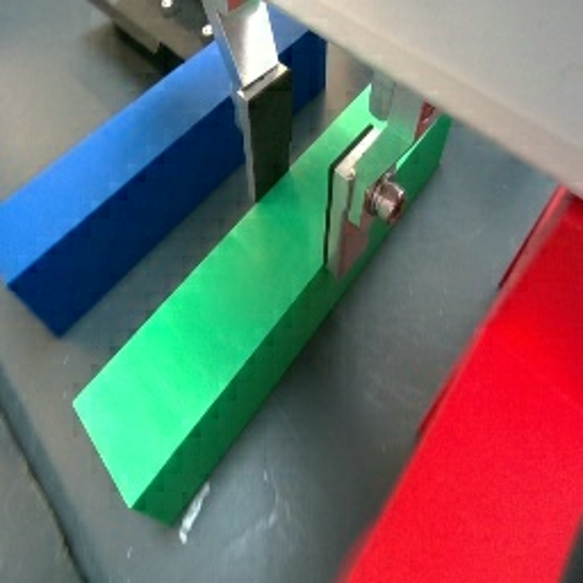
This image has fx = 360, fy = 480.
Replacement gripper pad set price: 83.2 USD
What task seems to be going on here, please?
Gripping a block
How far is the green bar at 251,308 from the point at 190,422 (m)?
Approximately 0.040m.
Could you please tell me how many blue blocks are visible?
There is one blue block visible.
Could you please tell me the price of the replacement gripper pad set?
The replacement gripper pad set costs 83.2 USD.
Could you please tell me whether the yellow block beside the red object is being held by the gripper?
There is no yellow block here; the block at the gripper's fingers is green.
